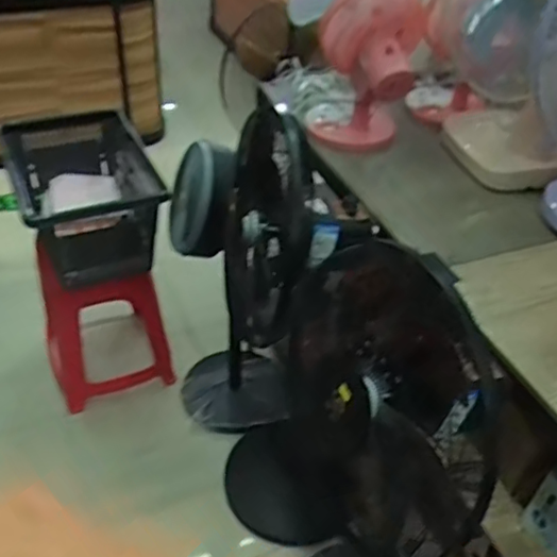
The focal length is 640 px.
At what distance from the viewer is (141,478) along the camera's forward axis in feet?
6.491

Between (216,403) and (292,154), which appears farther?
(216,403)

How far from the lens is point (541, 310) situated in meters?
0.995

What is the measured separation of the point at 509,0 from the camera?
114.8 centimetres

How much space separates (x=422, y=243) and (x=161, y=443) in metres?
1.203

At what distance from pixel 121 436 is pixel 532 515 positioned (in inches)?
51.41

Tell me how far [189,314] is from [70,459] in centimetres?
61.6

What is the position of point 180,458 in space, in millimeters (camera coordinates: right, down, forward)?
(-307, 563, 1985)

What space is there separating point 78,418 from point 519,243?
1432mm

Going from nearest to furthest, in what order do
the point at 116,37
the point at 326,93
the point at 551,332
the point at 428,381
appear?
the point at 428,381, the point at 551,332, the point at 326,93, the point at 116,37

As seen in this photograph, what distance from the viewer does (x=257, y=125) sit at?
46.57 inches

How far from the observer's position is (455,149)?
137.2 cm

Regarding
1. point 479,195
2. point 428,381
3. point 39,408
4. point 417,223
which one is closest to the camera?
point 428,381

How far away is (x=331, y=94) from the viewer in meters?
1.553

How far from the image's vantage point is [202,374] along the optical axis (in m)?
2.045

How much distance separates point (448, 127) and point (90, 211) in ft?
3.556

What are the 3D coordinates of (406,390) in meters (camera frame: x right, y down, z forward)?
(0.162, 0.141, 0.798)

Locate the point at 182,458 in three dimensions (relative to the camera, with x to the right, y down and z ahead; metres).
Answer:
(-0.300, 0.562, 1.984)

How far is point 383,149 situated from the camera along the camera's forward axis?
136.0 centimetres

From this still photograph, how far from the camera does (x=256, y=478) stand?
1822 millimetres

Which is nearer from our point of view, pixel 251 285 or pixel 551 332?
pixel 551 332

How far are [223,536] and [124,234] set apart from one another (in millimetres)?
979

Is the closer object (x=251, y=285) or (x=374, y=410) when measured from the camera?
(x=374, y=410)
